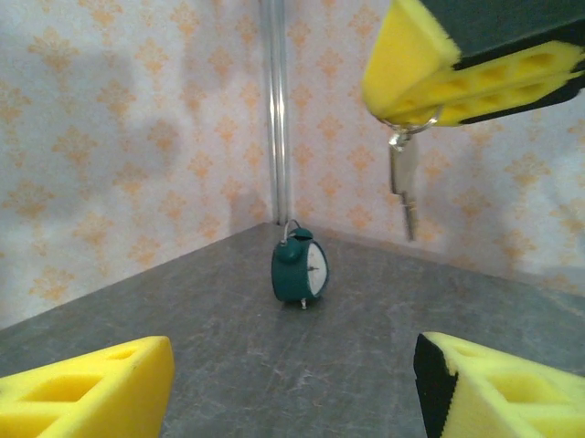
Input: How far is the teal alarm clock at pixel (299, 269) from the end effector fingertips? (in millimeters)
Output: 375
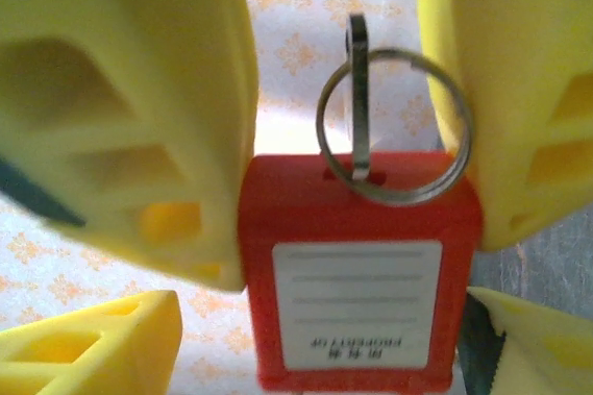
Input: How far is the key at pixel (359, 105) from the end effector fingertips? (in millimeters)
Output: 53
